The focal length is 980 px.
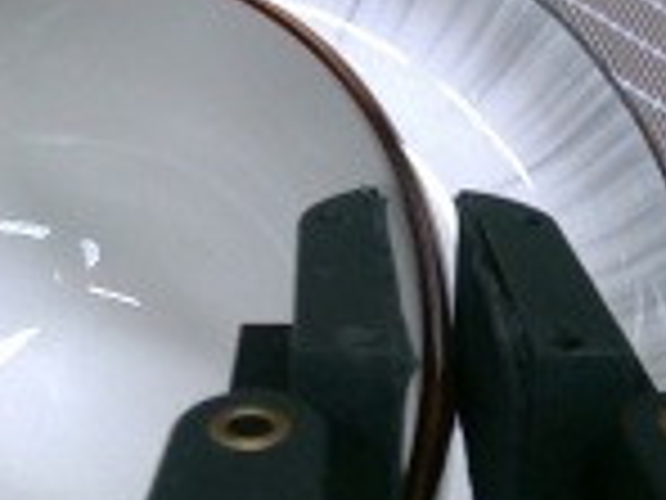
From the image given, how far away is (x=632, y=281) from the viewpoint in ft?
0.580

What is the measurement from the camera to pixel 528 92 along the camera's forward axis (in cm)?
19.3

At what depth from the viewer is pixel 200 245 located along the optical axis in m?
0.142

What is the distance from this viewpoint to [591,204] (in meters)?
0.185

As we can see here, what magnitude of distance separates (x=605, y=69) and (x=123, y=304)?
0.098m

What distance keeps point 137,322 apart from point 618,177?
0.091 metres

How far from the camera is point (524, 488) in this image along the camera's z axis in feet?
0.232

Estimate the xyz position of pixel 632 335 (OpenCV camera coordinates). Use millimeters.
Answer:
(53, 15, 174)

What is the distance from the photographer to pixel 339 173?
0.335 feet

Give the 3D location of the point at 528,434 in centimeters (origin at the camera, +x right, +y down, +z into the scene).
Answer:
(1.4, 1.3, 7.0)

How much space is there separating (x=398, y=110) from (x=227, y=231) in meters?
0.077

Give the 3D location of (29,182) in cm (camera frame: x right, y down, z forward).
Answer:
(-4.2, -0.9, 13.6)

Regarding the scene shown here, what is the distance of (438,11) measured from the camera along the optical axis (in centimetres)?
19.9

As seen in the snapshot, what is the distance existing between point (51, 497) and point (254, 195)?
0.060 meters

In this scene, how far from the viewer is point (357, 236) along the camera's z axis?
0.281 ft

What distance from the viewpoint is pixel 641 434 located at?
6.5 centimetres
